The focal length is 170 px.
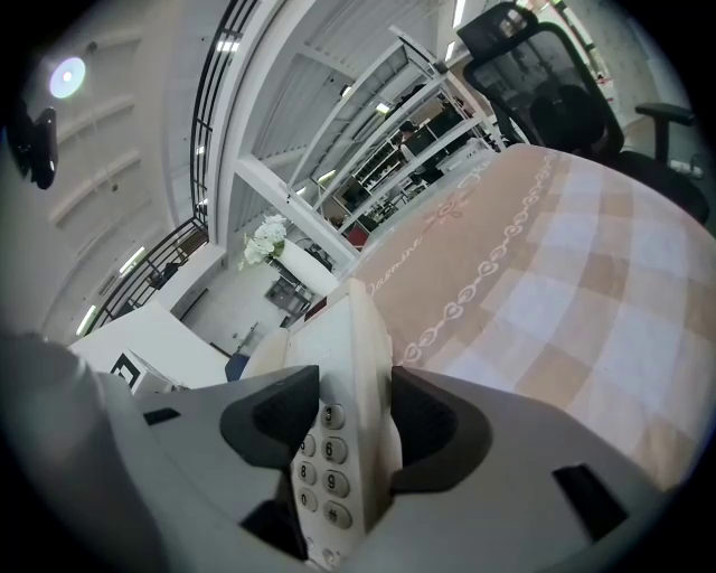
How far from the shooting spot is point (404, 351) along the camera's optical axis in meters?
0.150

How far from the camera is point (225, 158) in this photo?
1.567 metres

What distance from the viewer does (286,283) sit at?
5.285 meters

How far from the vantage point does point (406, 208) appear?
1979 mm

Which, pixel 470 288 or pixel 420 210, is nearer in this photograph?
pixel 470 288

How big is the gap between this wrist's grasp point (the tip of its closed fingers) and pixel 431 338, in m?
0.078

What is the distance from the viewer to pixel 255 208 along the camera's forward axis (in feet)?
11.995

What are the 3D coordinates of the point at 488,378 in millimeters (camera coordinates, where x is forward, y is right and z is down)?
(83, 83, 60)

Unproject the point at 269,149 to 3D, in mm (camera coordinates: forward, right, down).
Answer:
(2296, -1542, -2361)

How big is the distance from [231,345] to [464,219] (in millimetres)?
5371

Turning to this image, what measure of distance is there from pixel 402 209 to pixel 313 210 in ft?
3.783

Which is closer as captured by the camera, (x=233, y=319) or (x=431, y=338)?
(x=431, y=338)

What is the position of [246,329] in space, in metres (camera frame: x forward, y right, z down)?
(4.212, -3.126, 1.280)

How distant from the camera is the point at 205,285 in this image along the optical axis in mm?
3789

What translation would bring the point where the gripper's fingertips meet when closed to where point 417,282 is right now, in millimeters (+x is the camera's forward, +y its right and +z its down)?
(98, 83, -55)

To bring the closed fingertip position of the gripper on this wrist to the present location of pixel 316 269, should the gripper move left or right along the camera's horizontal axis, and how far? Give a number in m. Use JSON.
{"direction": "left", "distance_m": 0.099}

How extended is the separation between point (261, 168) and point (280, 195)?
0.490 metres

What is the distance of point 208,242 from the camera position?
132.24 inches

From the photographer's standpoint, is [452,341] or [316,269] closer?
[452,341]

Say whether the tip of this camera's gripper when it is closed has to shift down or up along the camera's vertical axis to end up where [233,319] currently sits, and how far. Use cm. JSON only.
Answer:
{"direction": "down", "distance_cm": 93.0}

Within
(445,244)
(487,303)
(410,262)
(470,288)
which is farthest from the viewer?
(410,262)

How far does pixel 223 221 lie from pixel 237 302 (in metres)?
2.592

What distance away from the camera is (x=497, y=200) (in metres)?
0.169

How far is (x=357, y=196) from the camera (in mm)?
6499

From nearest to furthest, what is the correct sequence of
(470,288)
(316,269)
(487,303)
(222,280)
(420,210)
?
(487,303) → (470,288) → (420,210) → (316,269) → (222,280)

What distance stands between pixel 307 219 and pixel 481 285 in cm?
213.1

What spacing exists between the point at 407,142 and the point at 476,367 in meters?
2.242
